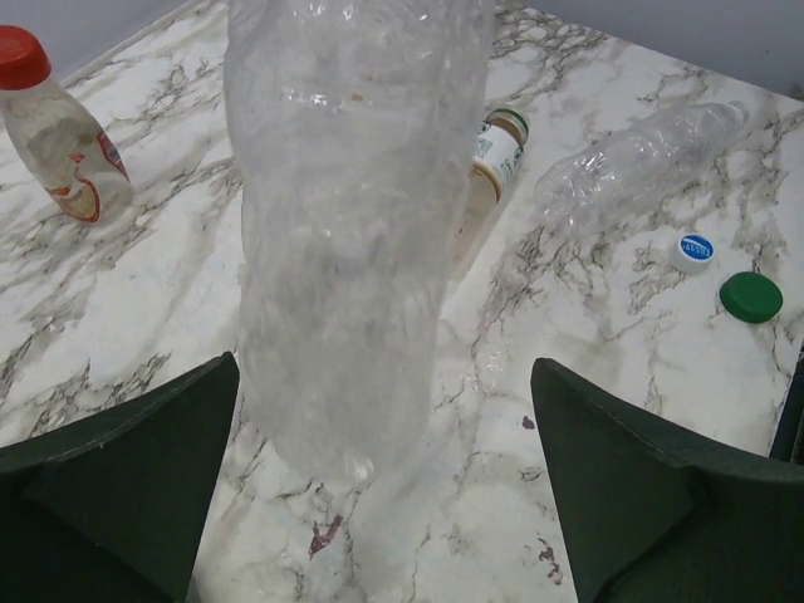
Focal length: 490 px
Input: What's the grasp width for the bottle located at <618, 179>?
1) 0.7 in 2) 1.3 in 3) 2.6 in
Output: 3)
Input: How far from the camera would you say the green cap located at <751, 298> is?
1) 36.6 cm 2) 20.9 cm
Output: 1)
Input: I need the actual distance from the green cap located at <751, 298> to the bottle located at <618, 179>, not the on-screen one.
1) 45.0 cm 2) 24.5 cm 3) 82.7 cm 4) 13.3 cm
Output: 4)
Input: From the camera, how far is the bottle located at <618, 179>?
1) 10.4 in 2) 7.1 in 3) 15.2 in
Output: 3)
